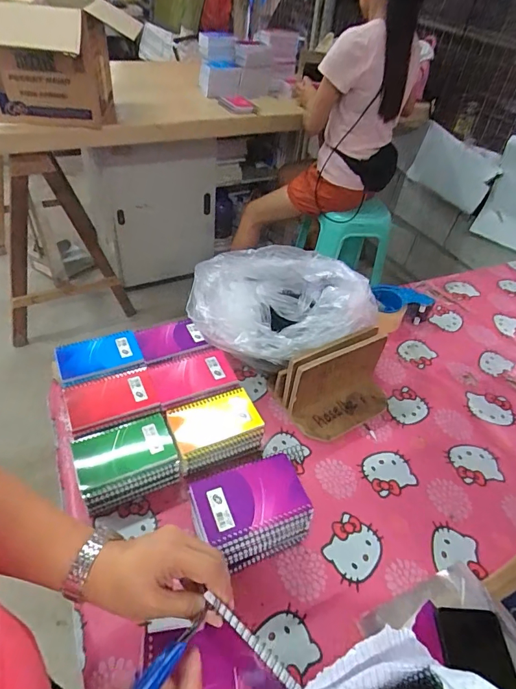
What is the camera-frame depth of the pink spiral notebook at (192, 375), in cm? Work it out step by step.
Opposite edges: (153, 390), (231, 366)
Real size across the view ≈ 13.8 cm
Size in pixels = √((231 - 153)² + (390 - 366)²) = 82 px
Focal length ≈ 420 px
Depth = focal length · real size / size in pixels = 420 · 13.8 / 82 = 70.7 cm
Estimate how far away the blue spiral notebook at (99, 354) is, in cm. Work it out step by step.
Opposite edges: (55, 368), (140, 347)
Real size across the view ≈ 15.1 cm
Size in pixels = √((140 - 55)² + (368 - 347)²) = 88 px
Depth = focal length · real size / size in pixels = 420 · 15.1 / 88 = 72.1 cm
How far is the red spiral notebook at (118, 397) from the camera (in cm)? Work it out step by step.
Opposite edges: (66, 413), (155, 389)
Real size across the view ≈ 14.5 cm
Size in pixels = √((155 - 66)² + (413 - 389)²) = 92 px
Depth = focal length · real size / size in pixels = 420 · 14.5 / 92 = 66.2 cm
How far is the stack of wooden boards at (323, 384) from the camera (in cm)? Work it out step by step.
Opposite edges: (274, 393), (386, 340)
Real size across the view ≈ 21.2 cm
Size in pixels = √((386 - 274)² + (393 - 340)²) = 124 px
Depth = focal length · real size / size in pixels = 420 · 21.2 / 124 = 71.8 cm
